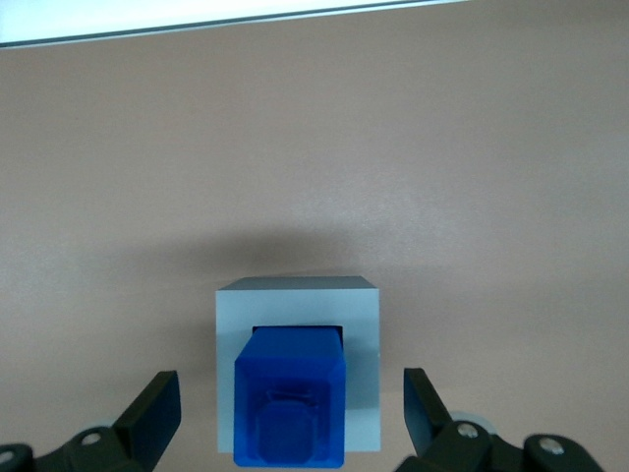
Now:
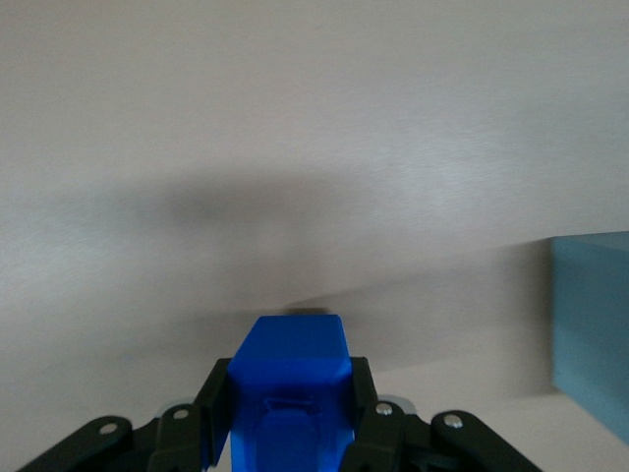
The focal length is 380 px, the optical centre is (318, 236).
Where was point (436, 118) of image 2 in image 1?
[154, 180]
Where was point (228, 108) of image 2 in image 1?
[5, 166]
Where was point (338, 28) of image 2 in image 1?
[88, 115]
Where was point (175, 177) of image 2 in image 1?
out of view
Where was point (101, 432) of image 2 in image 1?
on the gripper
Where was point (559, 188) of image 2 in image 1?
[243, 234]
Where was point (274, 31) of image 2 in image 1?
[43, 115]
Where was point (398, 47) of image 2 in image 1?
[129, 130]
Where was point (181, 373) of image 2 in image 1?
out of view
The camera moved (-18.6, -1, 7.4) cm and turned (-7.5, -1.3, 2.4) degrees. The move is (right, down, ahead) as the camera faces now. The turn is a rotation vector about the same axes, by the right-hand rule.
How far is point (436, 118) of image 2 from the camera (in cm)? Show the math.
In image 1: (154, 180)
Lens distortion: small
With the camera's turn undone = (154, 180) rotated by (7.5, 1.3, -2.4) degrees = (157, 136)
Shift in x = 157 − 436 = -279 px
Pixels from centre = 157 − 318 = -161 px
Depth = (focal length × move right − pixels from centre × move ahead) ÷ shift = (380 × (-18.6) − (-161) × 7.4) ÷ (-279) = (-7068 − (-1191.4)) ÷ (-279) = -5876.6 ÷ (-279) = 21.1 cm
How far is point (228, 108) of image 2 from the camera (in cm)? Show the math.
In image 1: (5, 166)
Lens distortion: small
With the camera's turn undone = (5, 166) rotated by (7.5, 1.3, -2.4) degrees = (6, 128)
Shift in x = 6 − 228 = -222 px
Pixels from centre = 6 − 318 = -312 px
Depth = (focal length × move right − pixels from centre × move ahead) ÷ shift = (380 × (-18.6) − (-312) × 7.4) ÷ (-222) = (-7068 − (-2308.8)) ÷ (-222) = -4759.2 ÷ (-222) = 21.4 cm
